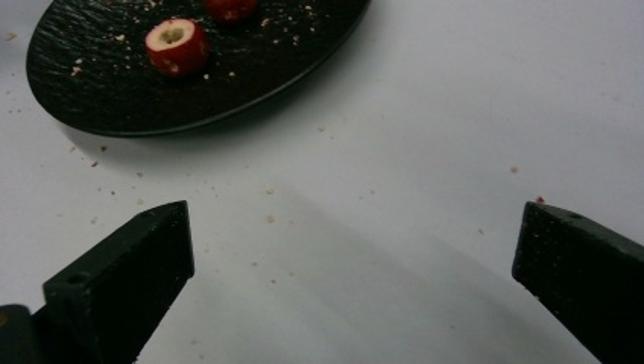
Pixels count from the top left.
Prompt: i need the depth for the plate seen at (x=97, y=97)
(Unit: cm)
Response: Depth: 17 cm.

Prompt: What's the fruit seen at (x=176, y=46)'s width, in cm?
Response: Just about 3 cm.

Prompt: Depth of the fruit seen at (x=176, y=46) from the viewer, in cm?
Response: Somewhere near 16 cm.

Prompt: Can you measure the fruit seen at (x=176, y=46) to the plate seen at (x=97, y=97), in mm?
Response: About 53 mm, straight-line.

